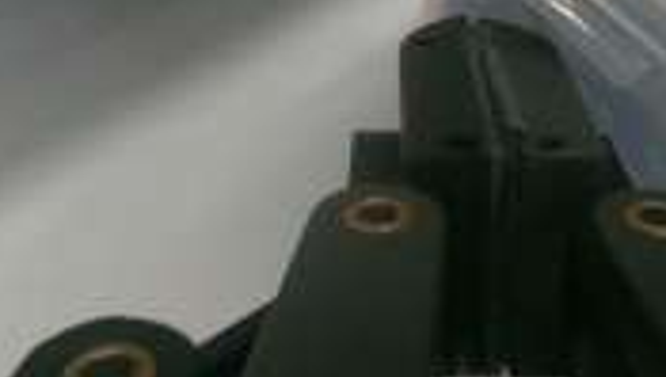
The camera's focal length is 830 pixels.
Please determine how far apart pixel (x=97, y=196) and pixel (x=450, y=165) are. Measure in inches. 3 inches
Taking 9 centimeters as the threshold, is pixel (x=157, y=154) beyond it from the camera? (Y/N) Y
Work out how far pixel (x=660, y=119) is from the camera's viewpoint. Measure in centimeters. 10 centimeters
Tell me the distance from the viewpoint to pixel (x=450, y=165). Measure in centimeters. 8 centimeters
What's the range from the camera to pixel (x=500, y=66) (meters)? 0.10 meters
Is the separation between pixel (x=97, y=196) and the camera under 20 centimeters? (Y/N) Y
